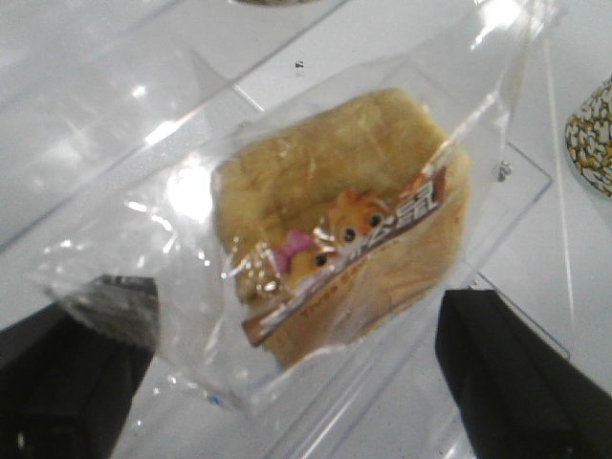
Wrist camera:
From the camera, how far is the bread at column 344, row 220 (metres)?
0.148

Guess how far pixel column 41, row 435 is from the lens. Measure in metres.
0.066

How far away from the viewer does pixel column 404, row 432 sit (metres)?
0.266

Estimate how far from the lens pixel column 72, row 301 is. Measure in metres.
0.088

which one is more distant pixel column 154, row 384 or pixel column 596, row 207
pixel column 596, row 207

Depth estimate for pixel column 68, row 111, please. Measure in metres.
0.322

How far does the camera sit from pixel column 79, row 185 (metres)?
0.302

